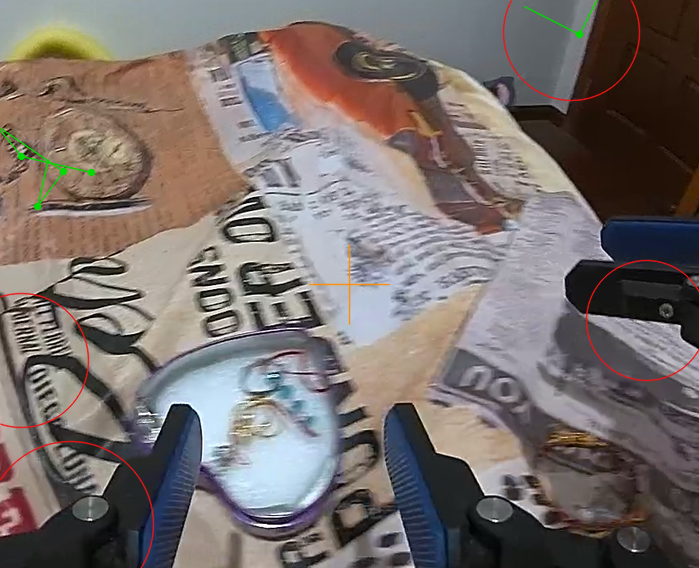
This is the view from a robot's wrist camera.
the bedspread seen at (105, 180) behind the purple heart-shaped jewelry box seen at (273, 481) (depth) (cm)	24.1
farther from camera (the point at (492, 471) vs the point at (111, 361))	point at (111, 361)
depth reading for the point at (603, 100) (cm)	181.7
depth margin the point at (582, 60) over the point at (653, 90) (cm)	28.6
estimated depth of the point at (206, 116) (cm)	58.9
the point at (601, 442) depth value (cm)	22.4
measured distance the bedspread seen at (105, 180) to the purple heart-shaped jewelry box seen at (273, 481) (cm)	37.8
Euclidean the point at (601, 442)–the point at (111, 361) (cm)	27.6
